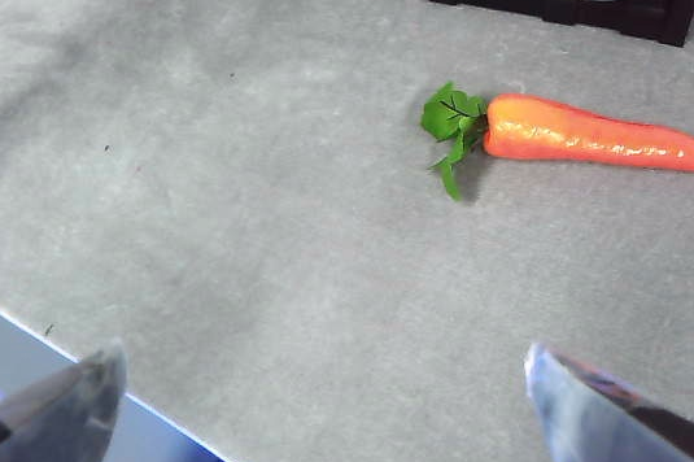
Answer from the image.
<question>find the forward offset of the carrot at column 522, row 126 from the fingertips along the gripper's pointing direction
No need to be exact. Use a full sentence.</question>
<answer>Counting only the direction the gripper points, the carrot at column 522, row 126 is ahead of the jaw tips by 10 in.</answer>
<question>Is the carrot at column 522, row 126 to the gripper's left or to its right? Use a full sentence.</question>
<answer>To reach the carrot at column 522, row 126, the hand has to go right.</answer>
